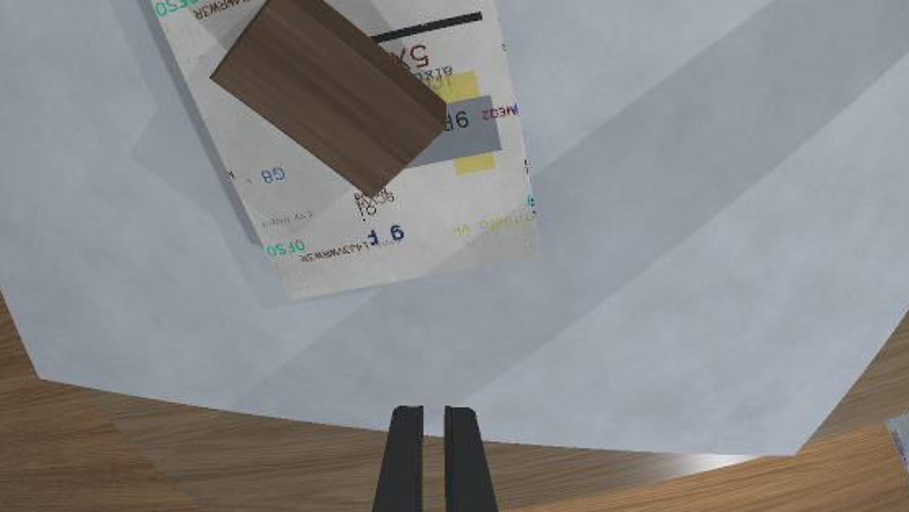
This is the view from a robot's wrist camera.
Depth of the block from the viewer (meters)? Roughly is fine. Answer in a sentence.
It's 0.19 meters away.
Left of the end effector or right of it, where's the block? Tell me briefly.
The block? left.
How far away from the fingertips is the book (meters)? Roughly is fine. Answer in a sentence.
The book is 0.15 meters away.
